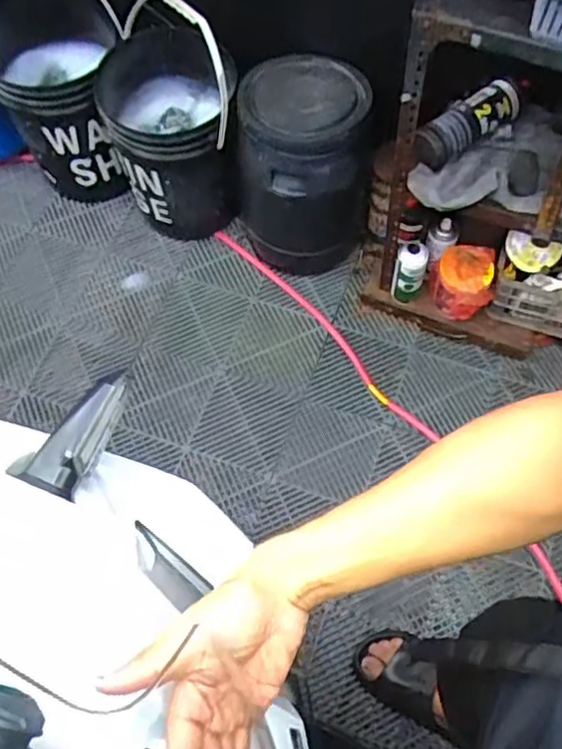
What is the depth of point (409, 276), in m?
1.429
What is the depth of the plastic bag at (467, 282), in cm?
146.8
